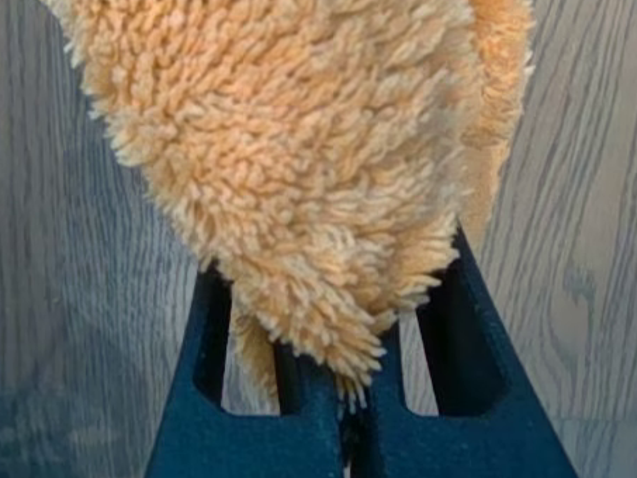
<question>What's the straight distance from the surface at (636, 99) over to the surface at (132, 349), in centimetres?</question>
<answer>28.1 cm</answer>
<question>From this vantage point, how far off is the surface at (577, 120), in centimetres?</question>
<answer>Around 43.0 cm.</answer>
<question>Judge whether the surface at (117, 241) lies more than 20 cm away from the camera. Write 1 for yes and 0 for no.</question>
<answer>1</answer>
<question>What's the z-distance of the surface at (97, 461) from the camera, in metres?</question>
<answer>Somewhere near 0.518 m.</answer>
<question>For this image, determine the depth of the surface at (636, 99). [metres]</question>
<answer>Around 0.426 m.</answer>
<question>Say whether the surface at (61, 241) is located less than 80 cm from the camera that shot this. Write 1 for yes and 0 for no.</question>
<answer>1</answer>
